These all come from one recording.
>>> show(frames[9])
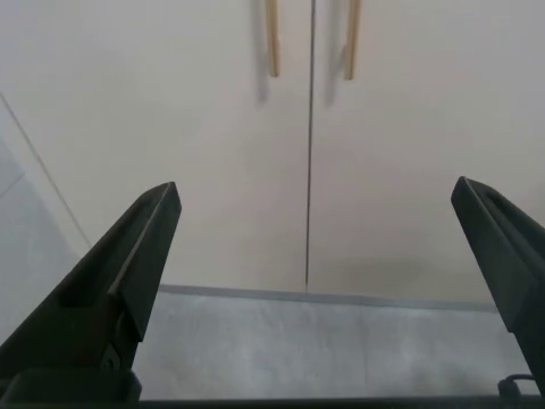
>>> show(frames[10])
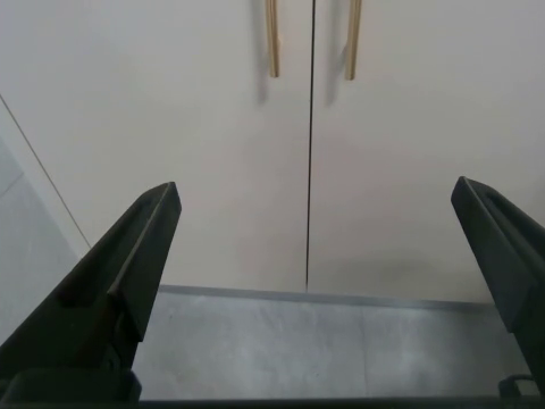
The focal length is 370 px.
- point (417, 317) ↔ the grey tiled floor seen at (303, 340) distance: 239mm
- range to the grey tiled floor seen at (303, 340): 720mm
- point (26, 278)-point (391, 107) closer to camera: point (391, 107)
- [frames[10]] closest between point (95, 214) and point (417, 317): point (95, 214)
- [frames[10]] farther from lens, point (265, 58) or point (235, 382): point (235, 382)
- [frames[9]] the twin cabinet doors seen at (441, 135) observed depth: 434mm
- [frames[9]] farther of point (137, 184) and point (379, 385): point (379, 385)
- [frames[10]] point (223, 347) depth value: 718mm
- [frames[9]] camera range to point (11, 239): 533mm
